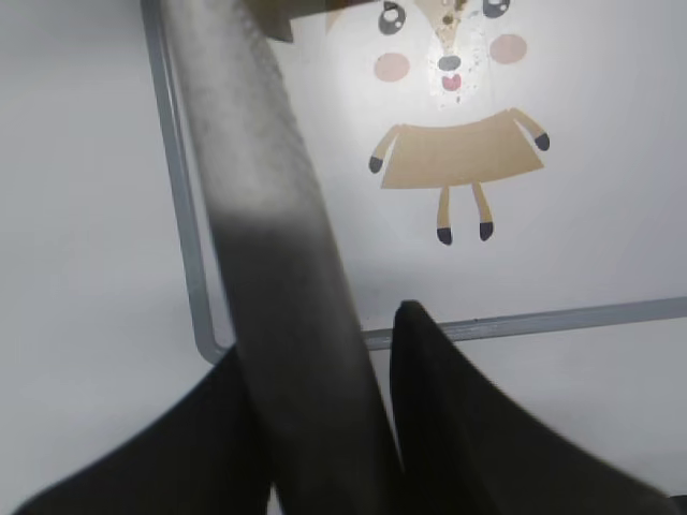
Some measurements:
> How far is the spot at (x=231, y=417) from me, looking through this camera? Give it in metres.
0.076 m
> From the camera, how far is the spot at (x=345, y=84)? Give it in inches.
7.9 in
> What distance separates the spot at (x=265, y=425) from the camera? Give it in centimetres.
7.9 cm
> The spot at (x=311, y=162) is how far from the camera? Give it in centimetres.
20.6 cm
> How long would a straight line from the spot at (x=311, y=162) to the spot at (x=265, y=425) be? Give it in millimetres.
140 mm
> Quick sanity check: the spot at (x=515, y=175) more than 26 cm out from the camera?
no
